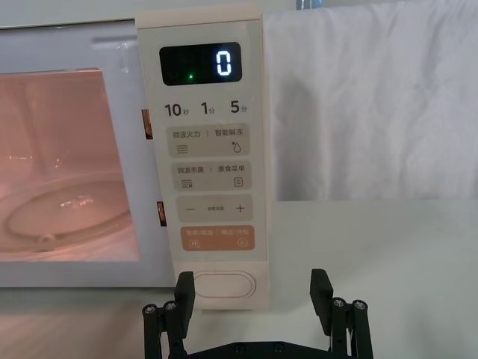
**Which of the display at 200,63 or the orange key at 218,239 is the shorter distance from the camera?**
The display.

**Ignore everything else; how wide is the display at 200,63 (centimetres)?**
About 2.4 cm.

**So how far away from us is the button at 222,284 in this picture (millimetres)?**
About 253 mm.

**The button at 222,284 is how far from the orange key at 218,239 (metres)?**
About 0.045 m.

